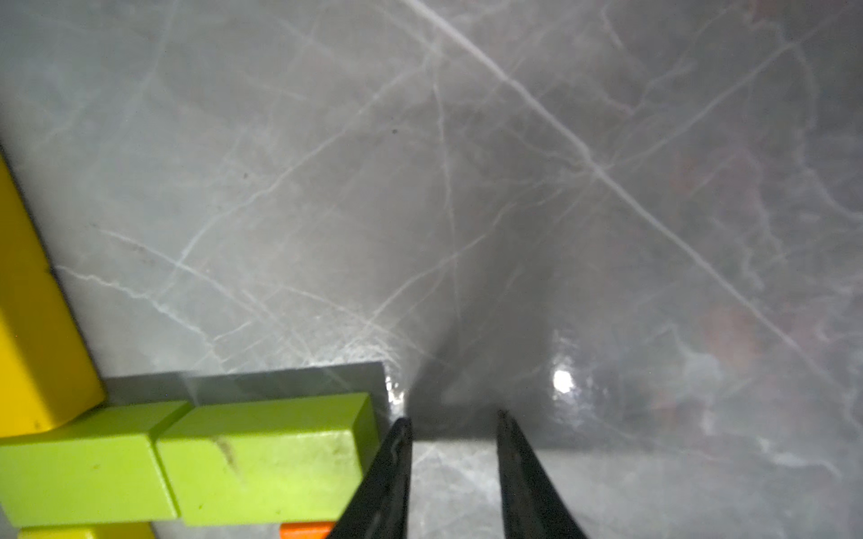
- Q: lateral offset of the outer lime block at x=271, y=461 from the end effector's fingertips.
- Measured sideways from the fingers, the position of the outer lime block at x=271, y=461 is 4.9 centimeters left.
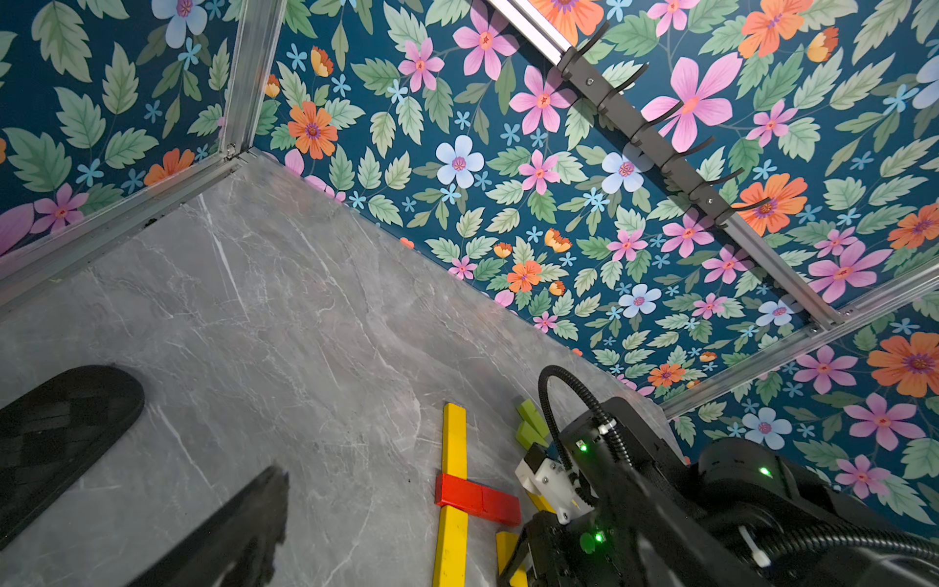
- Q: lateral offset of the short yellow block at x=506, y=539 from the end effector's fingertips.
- Measured sideways from the fingers, the position of the short yellow block at x=506, y=539 is 6.2 centimeters right.
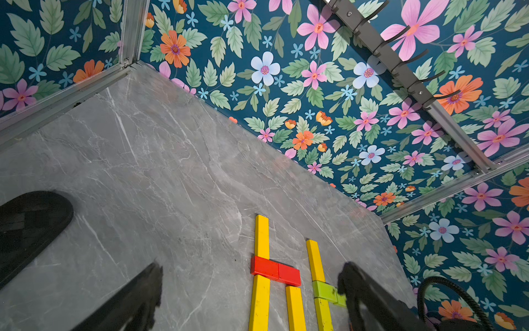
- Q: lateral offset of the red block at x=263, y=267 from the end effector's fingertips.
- Measured sideways from the fingers, the position of the red block at x=263, y=267 is 1.5 centimeters right.
